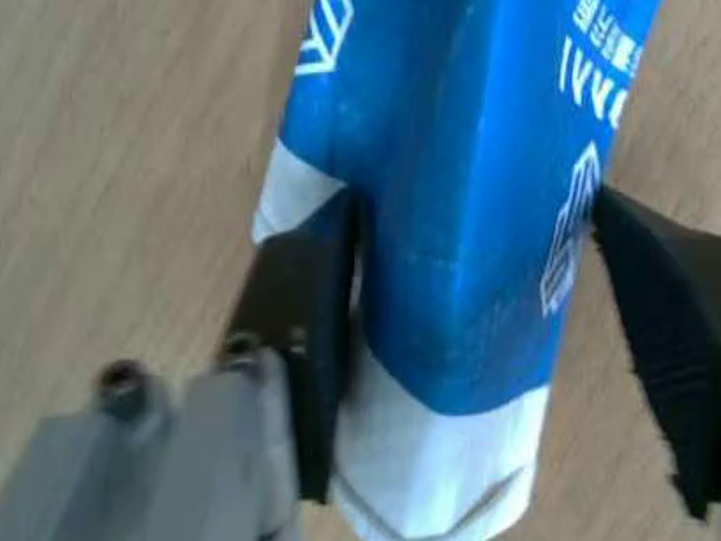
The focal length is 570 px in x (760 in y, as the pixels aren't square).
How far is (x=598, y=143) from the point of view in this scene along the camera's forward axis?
0.118 meters

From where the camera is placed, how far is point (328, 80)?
13.7 cm

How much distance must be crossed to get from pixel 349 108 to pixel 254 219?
4.1 centimetres

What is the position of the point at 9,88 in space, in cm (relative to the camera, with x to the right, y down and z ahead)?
(-10.3, -4.1, 17.7)

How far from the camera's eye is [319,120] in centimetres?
14.0

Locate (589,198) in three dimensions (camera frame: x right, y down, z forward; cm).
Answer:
(5.1, -1.2, 12.3)

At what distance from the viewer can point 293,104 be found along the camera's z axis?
144mm

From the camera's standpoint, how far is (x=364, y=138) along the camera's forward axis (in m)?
0.133

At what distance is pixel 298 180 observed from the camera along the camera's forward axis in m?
0.146

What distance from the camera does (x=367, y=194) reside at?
0.429 feet

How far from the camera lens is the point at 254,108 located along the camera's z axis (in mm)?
156

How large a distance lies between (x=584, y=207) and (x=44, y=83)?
153mm
